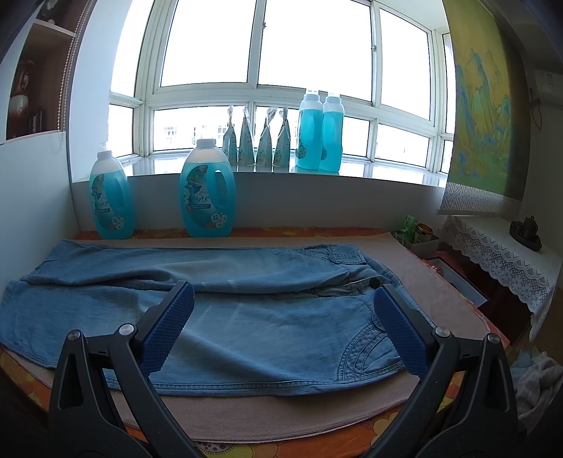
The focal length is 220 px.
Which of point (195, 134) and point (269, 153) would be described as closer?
point (269, 153)

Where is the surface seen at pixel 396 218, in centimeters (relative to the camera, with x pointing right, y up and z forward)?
(44.9, 2.8, 78.5)

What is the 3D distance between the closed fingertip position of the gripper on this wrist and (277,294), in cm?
29.0

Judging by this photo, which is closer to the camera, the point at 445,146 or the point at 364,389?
the point at 364,389

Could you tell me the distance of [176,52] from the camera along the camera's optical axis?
0.88 metres

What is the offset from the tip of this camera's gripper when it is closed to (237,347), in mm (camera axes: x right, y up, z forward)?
(-66, -138, 144)

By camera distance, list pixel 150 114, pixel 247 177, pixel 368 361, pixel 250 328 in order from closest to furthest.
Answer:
pixel 368 361 < pixel 250 328 < pixel 247 177 < pixel 150 114

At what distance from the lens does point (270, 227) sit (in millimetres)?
707

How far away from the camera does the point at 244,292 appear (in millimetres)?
388

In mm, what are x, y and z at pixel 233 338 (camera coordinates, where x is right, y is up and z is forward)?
(-73, -169, 288)

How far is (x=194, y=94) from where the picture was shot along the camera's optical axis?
3.314ft

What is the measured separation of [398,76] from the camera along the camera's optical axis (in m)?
1.20

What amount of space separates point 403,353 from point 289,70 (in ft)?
4.56

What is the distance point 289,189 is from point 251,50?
3.134ft

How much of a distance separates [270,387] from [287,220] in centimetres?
54.0

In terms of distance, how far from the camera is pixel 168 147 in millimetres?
1159

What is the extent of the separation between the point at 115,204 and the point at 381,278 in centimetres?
73.4

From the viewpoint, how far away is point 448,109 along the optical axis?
1.32 metres

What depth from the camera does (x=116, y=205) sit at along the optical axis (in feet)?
1.63

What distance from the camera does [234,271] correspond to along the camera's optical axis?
45.9 cm

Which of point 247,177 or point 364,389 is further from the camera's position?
point 247,177

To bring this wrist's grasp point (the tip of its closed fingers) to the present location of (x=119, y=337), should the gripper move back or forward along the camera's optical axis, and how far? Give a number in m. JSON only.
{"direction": "back", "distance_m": 0.077}

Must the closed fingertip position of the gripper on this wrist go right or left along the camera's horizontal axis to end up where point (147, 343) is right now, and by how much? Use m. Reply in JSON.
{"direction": "left", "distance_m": 0.048}

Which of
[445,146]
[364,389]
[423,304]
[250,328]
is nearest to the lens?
[364,389]

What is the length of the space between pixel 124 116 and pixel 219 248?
3.380ft

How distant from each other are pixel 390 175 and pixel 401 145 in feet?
3.11

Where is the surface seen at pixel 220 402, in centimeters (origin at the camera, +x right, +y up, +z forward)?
(-7.6, -21.4, 19.1)
